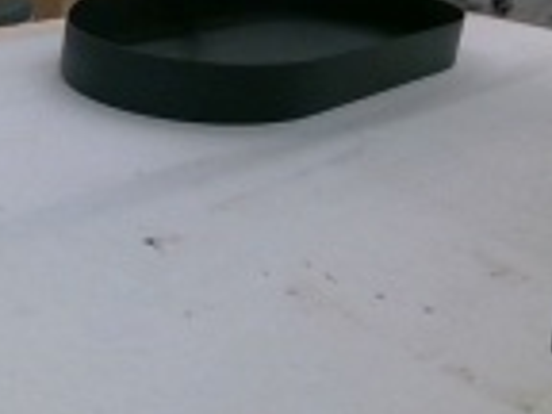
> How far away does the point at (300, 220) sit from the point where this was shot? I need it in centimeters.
32.2cm
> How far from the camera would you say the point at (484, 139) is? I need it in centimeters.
44.0cm
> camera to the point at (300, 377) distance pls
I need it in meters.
0.233m
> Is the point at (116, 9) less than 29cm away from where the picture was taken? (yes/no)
No
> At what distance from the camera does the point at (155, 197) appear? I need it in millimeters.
320mm
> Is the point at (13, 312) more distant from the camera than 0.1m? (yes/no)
Yes
